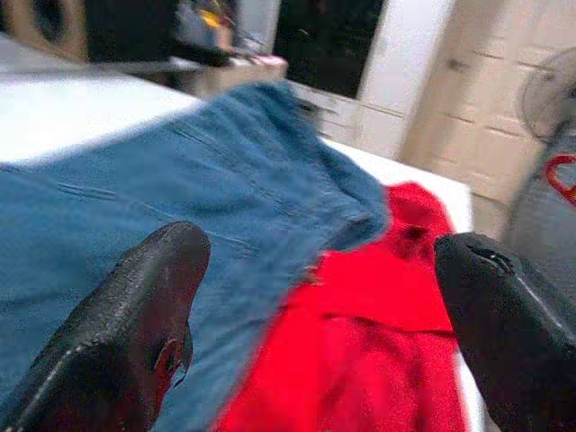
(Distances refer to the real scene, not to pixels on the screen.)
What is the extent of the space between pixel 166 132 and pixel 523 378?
0.296 m

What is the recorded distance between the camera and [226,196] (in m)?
0.258

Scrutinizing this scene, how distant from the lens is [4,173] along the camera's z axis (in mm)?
215

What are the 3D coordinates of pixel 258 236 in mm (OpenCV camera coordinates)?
(-21, 12, 248)

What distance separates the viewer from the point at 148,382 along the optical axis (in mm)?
64

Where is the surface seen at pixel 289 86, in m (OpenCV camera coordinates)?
(0.000, -0.134, 0.368)

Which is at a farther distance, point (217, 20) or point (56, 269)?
point (217, 20)

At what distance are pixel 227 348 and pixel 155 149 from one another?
0.568 feet

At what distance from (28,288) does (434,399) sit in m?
0.199

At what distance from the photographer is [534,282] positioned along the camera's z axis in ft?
0.222

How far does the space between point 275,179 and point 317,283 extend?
0.342 ft

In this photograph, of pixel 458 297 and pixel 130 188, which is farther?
pixel 130 188

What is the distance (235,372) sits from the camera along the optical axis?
0.162 meters

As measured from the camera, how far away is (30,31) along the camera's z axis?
778 mm

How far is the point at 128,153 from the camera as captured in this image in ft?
0.889

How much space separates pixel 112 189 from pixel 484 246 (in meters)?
0.209

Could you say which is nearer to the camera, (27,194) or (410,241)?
(27,194)

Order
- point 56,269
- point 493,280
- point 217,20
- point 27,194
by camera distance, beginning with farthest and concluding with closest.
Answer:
point 217,20 > point 27,194 > point 56,269 > point 493,280

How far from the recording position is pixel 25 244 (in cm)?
15.4

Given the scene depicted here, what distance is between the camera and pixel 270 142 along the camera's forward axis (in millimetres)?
341

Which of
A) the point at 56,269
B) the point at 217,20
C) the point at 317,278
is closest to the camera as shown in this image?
the point at 56,269

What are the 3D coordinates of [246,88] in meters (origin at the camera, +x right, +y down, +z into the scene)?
(-0.043, -0.129, 0.360)

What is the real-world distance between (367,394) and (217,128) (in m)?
0.238
